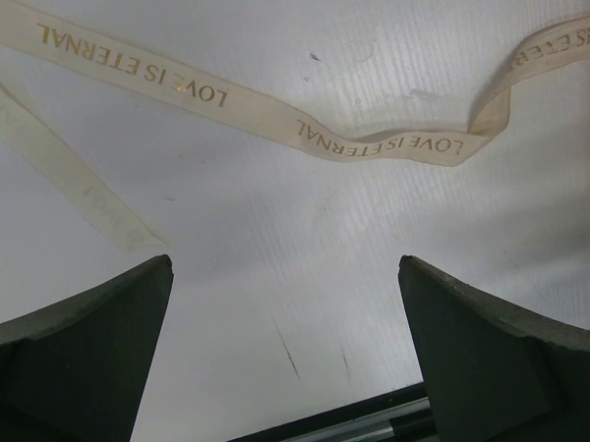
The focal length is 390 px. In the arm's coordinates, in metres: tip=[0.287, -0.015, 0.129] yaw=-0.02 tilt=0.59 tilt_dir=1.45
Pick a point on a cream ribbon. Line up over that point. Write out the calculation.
Cream ribbon: pixel (1, 20)
Spot straight below the gripper: (274, 195)
Error right in the image ~ -0.154 m
Error up in the image ~ 0.105 m
Image right, in the arm's axes = (cos(yaw), sin(yaw)) = (cos(-0.02), sin(-0.02)) = (1.000, -0.020)
Image up, in the arm's axes = (-sin(yaw), cos(yaw)) = (0.020, 1.000)
Move = error right * image right + error up * image up = -0.154 * (1.000, -0.020) + 0.105 * (0.020, 1.000) = (-0.152, 0.108) m
New position = tip + move = (0.287, -0.015) + (-0.152, 0.108) = (0.135, 0.093) m
Length of the move = sqrt((-0.152)**2 + 0.108**2) = 0.186 m
Lined up before moving (within 0.02 m)? 0.186 >= 0.02, so no
